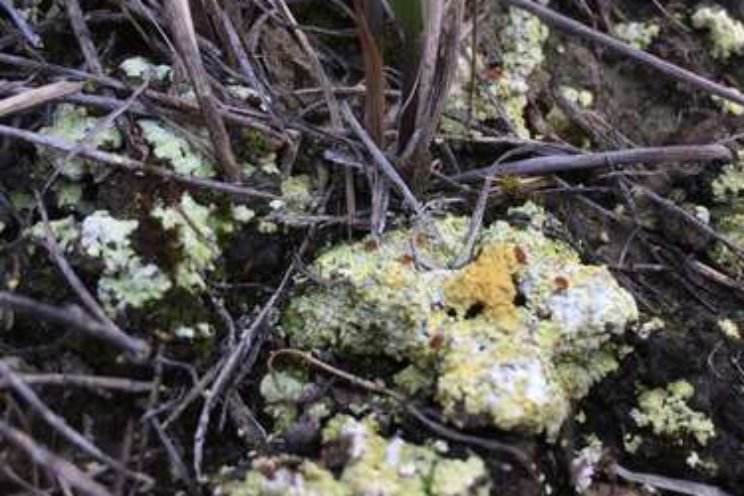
> What is the distance between the camera and the point at column 149, row 125?
Roughly 6.2 inches.
> Tell me the distance between the orange lichen patch @ column 487, row 284 and the pale green lichen crust @ column 471, row 320.
Roughly 0.2 inches.
> Tell me the distance from the viewpoint to the point at column 629, row 104.
Roughly 7.2 inches.
> Does the orange lichen patch @ column 487, row 284 fall at a range of less than 9.9 inches from the camera?
Yes.
> Say the depth of the pale green lichen crust @ column 471, row 320.
Roughly 5.9 inches.
